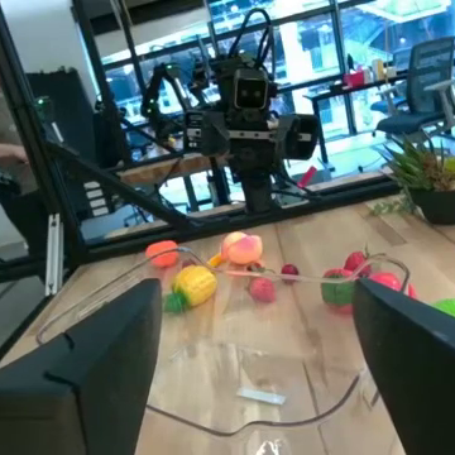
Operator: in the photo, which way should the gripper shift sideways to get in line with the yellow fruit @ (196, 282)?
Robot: left
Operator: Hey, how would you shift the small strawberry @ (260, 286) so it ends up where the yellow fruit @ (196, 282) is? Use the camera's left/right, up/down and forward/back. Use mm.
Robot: 79 left / 5 up / 1 forward
